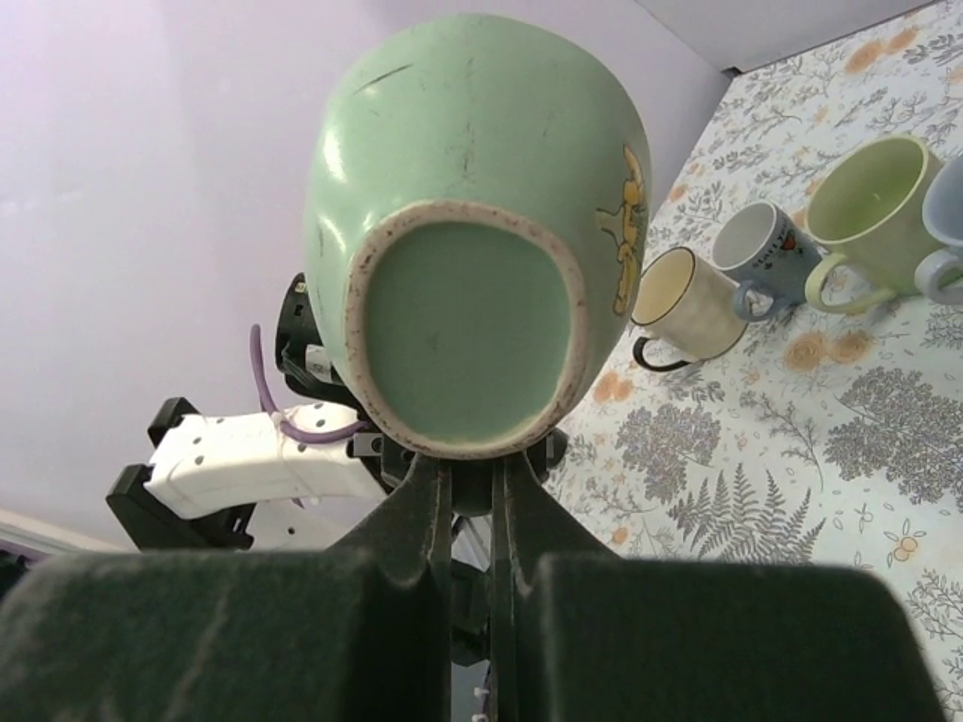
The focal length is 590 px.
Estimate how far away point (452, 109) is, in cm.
9.3
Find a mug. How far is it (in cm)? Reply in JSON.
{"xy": [476, 214], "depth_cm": 8.6}
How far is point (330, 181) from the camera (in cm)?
10.0
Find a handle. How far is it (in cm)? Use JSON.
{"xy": [817, 279], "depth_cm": 42.5}
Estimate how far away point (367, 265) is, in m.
0.09
